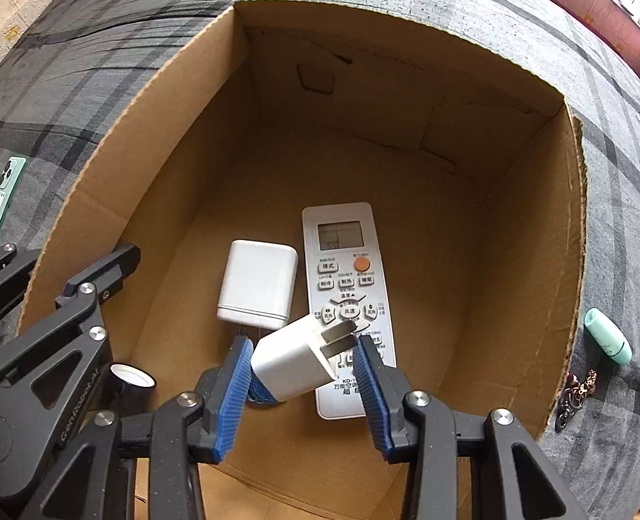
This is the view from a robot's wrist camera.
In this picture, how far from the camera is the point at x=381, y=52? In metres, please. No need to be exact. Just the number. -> 0.14
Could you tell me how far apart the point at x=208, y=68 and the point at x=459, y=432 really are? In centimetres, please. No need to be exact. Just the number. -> 21
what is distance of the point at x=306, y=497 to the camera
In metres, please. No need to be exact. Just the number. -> 0.15
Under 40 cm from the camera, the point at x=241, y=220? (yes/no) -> yes
